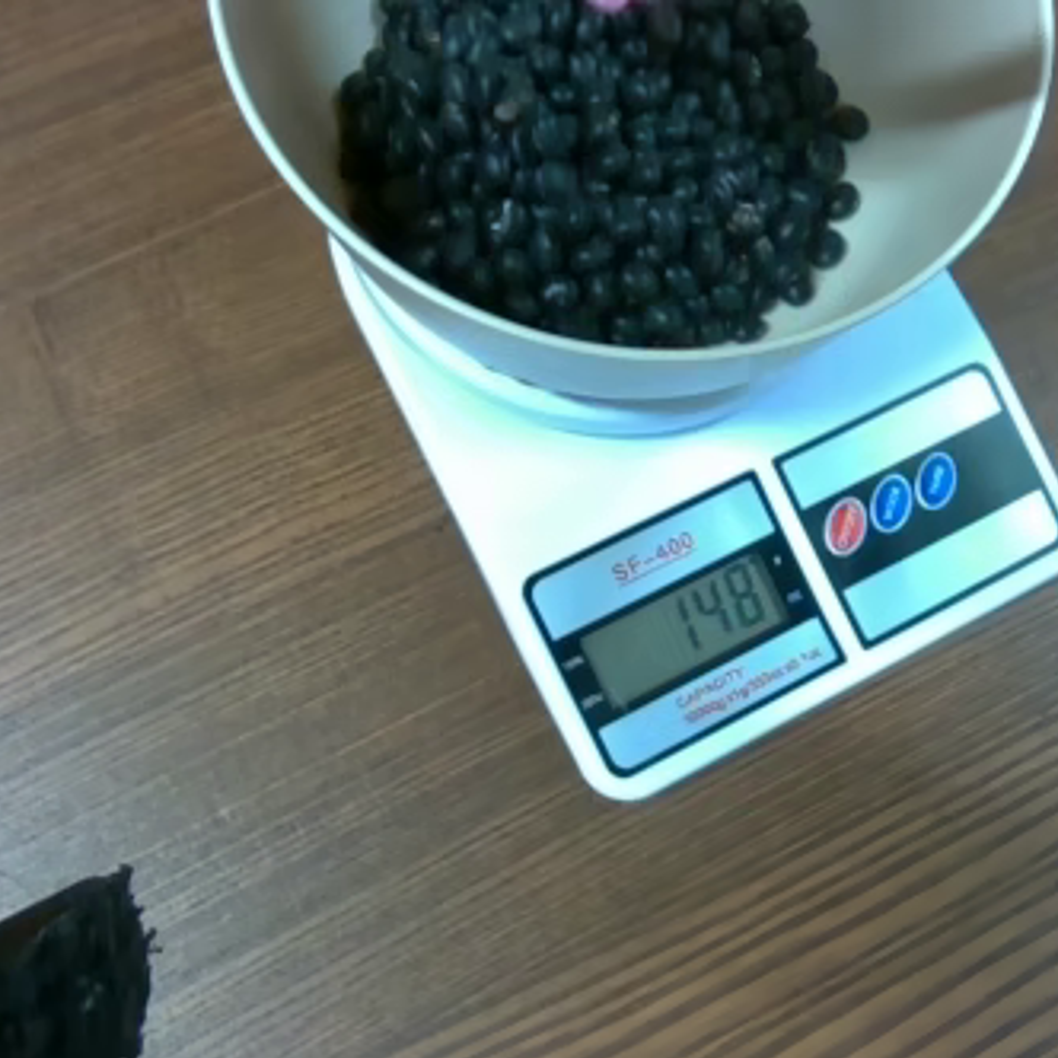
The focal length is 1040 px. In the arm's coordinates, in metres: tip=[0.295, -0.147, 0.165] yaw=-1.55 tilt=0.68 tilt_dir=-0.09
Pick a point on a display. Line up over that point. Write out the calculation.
Display: pixel (715, 616)
Spot straight below the gripper: (583, 852)
Gap right in the picture ≈ 0.032 m
Gap up in the picture ≈ 0.059 m
Picture right, in the arm's axes = (cos(yaw), sin(yaw)) = (cos(-1.55), sin(-1.55)) = (0.021, -1.000)
Picture up, in the arm's axes = (-sin(yaw), cos(yaw)) = (1.000, 0.021)
Move = gap right × picture right + gap up × picture up = 0.032 × (0.021, -1.000) + 0.059 × (1.000, 0.021) = (0.060, -0.031) m
Goal = tip + move = (0.295, -0.147) + (0.060, -0.031) = (0.355, -0.178) m
Length of the move = √(0.060² + (-0.031)²) = 0.068 m
Lined up before the move (within 0.02 m)? 0.068 ≥ 0.02, so no
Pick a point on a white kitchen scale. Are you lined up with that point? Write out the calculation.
White kitchen scale: pixel (734, 546)
Spot straight below the gripper: (583, 852)
Gap right in the picture ≈ 0.037 m
Gap up in the picture ≈ 0.077 m
Picture right, in the arm's axes = (cos(yaw), sin(yaw)) = (cos(-1.55), sin(-1.55)) = (0.021, -1.000)
Picture up, in the arm's axes = (-sin(yaw), cos(yaw)) = (1.000, 0.021)
Move = gap right × picture right + gap up × picture up = 0.037 × (0.021, -1.000) + 0.077 × (1.000, 0.021) = (0.078, -0.035) m
Goal = tip + move = (0.295, -0.147) + (0.078, -0.035) = (0.373, -0.182) m
Length of the move = √(0.078² + (-0.035)²) = 0.085 m
Lined up (within 0.02 m)? 0.085 ≥ 0.02, so no
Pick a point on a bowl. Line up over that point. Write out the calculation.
Bowl: pixel (941, 62)
Spot straight below the gripper: (583, 852)
Gap right in the picture ≈ 0.078 m
Gap up in the picture ≈ 0.184 m
Picture right, in the arm's axes = (cos(yaw), sin(yaw)) = (cos(-1.55), sin(-1.55)) = (0.021, -1.000)
Picture up, in the arm's axes = (-sin(yaw), cos(yaw)) = (1.000, 0.021)
Move = gap right × picture right + gap up × picture up = 0.078 × (0.021, -1.000) + 0.184 × (1.000, 0.021) = (0.186, -0.074) m
Goal = tip + move = (0.295, -0.147) + (0.186, -0.074) = (0.481, -0.221) m
Length of the move = √(0.186² + (-0.074)²) = 0.200 m
Lined up before the move (within 0.02 m)? 0.200 ≥ 0.02, so no
